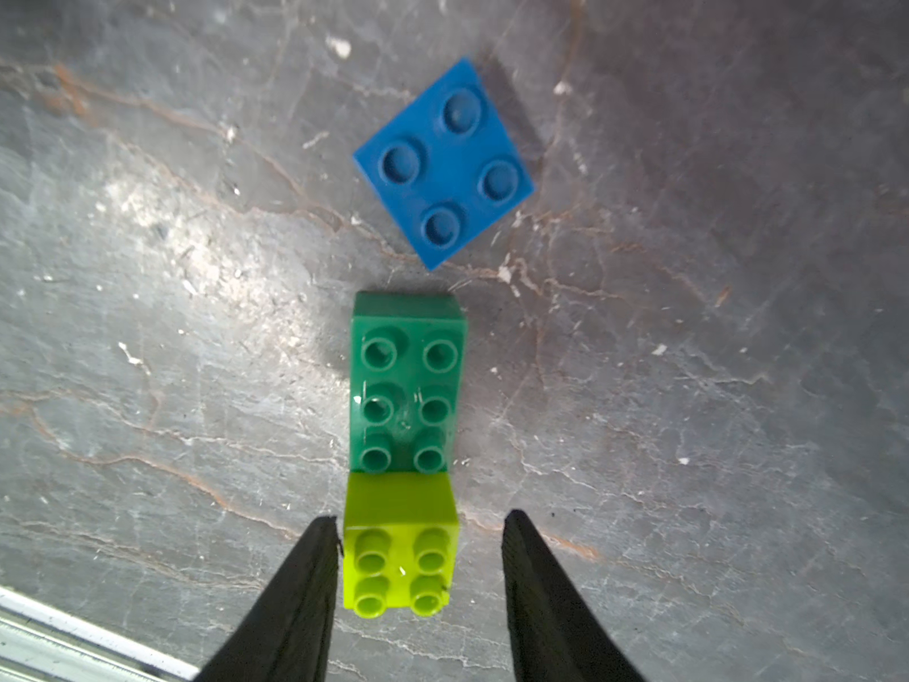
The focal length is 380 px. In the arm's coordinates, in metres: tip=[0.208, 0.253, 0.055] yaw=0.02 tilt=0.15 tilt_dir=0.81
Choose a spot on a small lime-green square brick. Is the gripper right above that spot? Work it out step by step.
Small lime-green square brick: pixel (400, 505)
Where the gripper would land: (416, 526)
Error right in the image ~ -0.004 m
Error up in the image ~ 0.001 m
Image right, in the arm's axes = (cos(yaw), sin(yaw)) = (cos(0.02), sin(0.02)) = (1.000, 0.020)
Image up, in the arm's axes = (-sin(yaw), cos(yaw)) = (-0.020, 1.000)
Move = error right * image right + error up * image up = -0.004 * (1.000, 0.020) + 0.001 * (-0.020, 1.000) = (-0.004, 0.001) m
Goal = tip + move = (0.208, 0.253) + (-0.004, 0.001) = (0.204, 0.254) m
Distance to move = sqrt((-0.004)**2 + 0.001**2) = 0.004 m
Lined up (within 0.02 m)? 0.004 < 0.02, so yes
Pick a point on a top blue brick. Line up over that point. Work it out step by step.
Top blue brick: pixel (442, 166)
Where the gripper would land: (416, 526)
Error right in the image ~ 0.008 m
Error up in the image ~ 0.083 m
Image right, in the arm's axes = (cos(yaw), sin(yaw)) = (cos(0.02), sin(0.02)) = (1.000, 0.020)
Image up, in the arm's axes = (-sin(yaw), cos(yaw)) = (-0.020, 1.000)
Move = error right * image right + error up * image up = 0.008 * (1.000, 0.020) + 0.083 * (-0.020, 1.000) = (0.006, 0.083) m
Goal = tip + move = (0.208, 0.253) + (0.006, 0.083) = (0.214, 0.336) m
Distance to move = sqrt(0.006**2 + 0.083**2) = 0.083 m
Lined up to begin with (within 0.02 m)? 0.083 >= 0.02, so no
